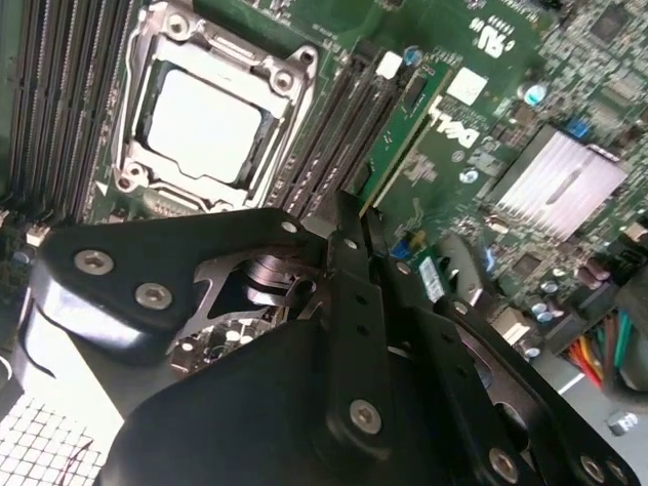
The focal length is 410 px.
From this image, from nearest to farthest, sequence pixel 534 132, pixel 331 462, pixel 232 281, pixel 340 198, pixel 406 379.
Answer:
pixel 331 462 → pixel 406 379 → pixel 232 281 → pixel 340 198 → pixel 534 132

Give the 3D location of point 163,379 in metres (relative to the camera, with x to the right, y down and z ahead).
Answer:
(-0.029, 0.025, 0.074)

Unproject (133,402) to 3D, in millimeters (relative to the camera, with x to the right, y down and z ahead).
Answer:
(-32, 27, 68)

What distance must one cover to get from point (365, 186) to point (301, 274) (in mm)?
66

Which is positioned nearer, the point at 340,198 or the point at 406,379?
the point at 406,379

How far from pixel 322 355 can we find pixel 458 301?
0.213ft

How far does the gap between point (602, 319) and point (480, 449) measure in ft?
0.63

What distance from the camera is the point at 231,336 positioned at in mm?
247

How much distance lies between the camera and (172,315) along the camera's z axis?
7.2 centimetres

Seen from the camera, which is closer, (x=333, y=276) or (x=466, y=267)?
(x=333, y=276)

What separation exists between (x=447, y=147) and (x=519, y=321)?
111 millimetres

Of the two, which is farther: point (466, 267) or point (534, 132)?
point (534, 132)

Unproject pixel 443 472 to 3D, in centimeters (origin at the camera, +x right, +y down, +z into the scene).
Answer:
(2.0, 3.9, 6.9)

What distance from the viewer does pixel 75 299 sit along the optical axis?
67 millimetres

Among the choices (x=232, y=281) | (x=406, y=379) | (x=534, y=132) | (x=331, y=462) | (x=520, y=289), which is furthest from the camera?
(x=520, y=289)

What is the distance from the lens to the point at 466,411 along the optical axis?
0.246 feet

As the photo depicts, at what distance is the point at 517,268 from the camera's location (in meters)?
0.23

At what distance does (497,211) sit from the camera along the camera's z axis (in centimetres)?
20.8

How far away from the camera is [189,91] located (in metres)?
0.17

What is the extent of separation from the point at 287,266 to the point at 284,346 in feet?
0.12

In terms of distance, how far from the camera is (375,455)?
6.1 centimetres

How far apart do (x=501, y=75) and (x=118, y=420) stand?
184 millimetres

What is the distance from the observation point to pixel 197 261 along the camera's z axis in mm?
87
